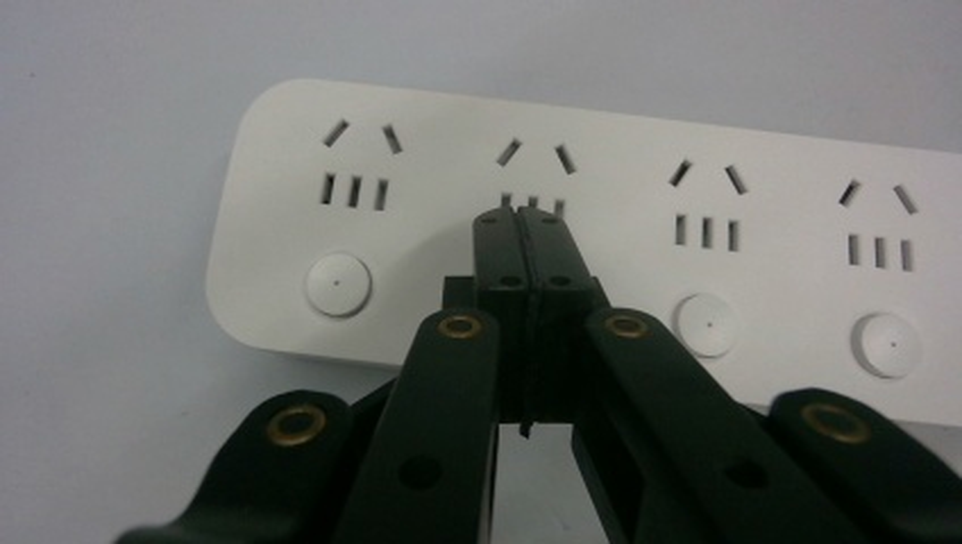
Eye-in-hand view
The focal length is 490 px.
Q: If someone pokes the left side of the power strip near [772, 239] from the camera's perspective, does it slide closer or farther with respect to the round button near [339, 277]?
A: farther
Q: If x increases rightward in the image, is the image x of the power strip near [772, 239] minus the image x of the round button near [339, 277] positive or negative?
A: positive
